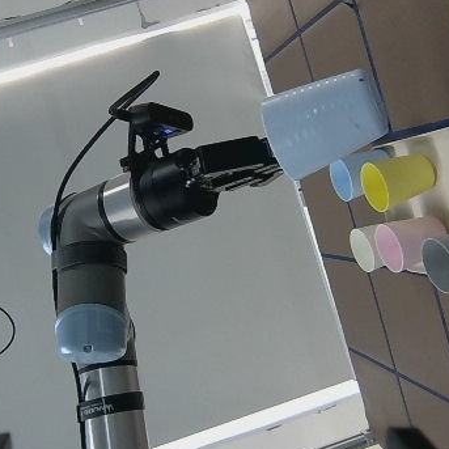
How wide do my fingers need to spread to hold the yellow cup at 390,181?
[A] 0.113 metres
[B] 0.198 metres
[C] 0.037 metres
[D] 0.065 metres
[D]

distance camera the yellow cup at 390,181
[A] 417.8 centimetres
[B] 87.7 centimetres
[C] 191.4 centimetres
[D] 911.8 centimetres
[B]

